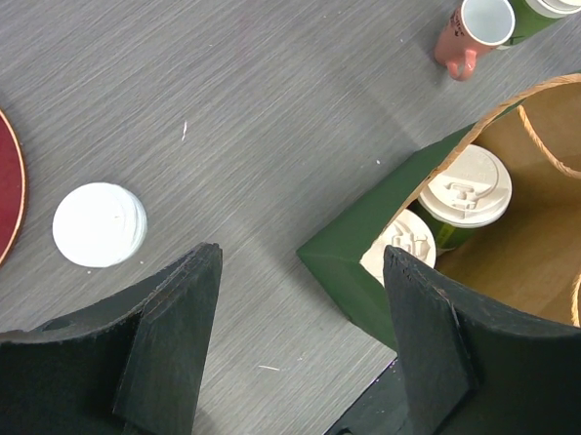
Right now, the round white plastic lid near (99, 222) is 0.327 meters from the gripper tips.
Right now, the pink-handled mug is 0.434 meters from the gripper tips.
